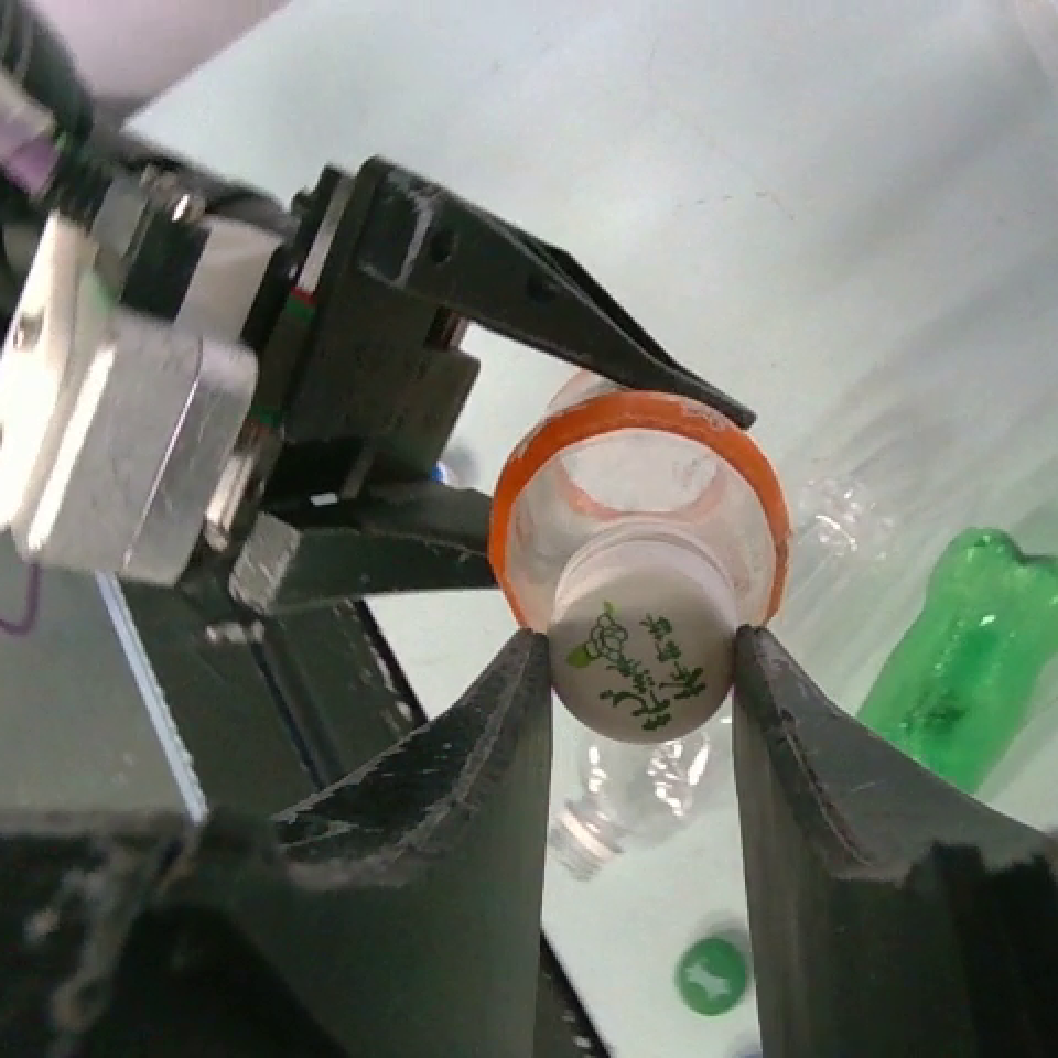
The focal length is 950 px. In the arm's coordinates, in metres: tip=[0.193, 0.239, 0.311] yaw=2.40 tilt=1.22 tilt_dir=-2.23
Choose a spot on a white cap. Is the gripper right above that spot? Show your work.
White cap: pixel (642, 629)
Going straight down, the gripper lands at: (642, 644)
Error right in the image ≈ 0.003 m
Error up in the image ≈ 0.000 m
Image right, in the arm's axes = (cos(yaw), sin(yaw)) = (cos(2.40), sin(2.40)) = (-0.737, 0.675)
Image up, in the arm's axes = (-sin(yaw), cos(yaw)) = (-0.675, -0.737)
Move = error right · image right + error up · image up = 0.003 · (-0.737, 0.675) + 0.000 · (-0.675, -0.737) = (-0.002, 0.002) m
New position = tip + move = (0.193, 0.239) + (-0.002, 0.002) = (0.191, 0.241) m
Distance to move = √((-0.002)² + 0.002²) = 0.003 m
Lined up (within 0.02 m)? 0.003 < 0.02, so yes
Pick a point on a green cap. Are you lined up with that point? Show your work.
Green cap: pixel (713, 964)
Going straight down, the gripper lands at: (642, 644)
Error right in the image ≈ -0.049 m (measured parallel to the ground, though from here the point appears right of the landing spot)
Error up in the image ≈ -0.078 m
Image right, in the arm's axes = (cos(yaw), sin(yaw)) = (cos(2.40), sin(2.40)) = (-0.737, 0.675)
Image up, in the arm's axes = (-sin(yaw), cos(yaw)) = (-0.675, -0.737)
Move = error right · image right + error up · image up = -0.049 · (-0.737, 0.675) + (-0.078) · (-0.675, -0.737) = (0.089, 0.024) m
New position = tip + move = (0.193, 0.239) + (0.089, 0.024) = (0.282, 0.263) m
Distance to move = √(0.089² + 0.024²) = 0.092 m
Lined up (within 0.02 m)? 0.092 ≥ 0.02, so no
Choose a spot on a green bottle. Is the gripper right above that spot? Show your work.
Green bottle: pixel (979, 644)
Going straight down, the gripper lands at: (642, 644)
Error right in the image ≈ 0.072 m
Error up in the image ≈ 0.046 m
Image right, in the arm's axes = (cos(yaw), sin(yaw)) = (cos(2.40), sin(2.40)) = (-0.737, 0.675)
Image up, in the arm's axes = (-sin(yaw), cos(yaw)) = (-0.675, -0.737)
Move = error right · image right + error up · image up = 0.072 · (-0.737, 0.675) + 0.046 · (-0.675, -0.737) = (-0.084, 0.015) m
New position = tip + move = (0.193, 0.239) + (-0.084, 0.015) = (0.109, 0.254) m
Distance to move = √((-0.084)² + 0.015²) = 0.085 m
Lined up (within 0.02 m)? 0.085 ≥ 0.02, so no
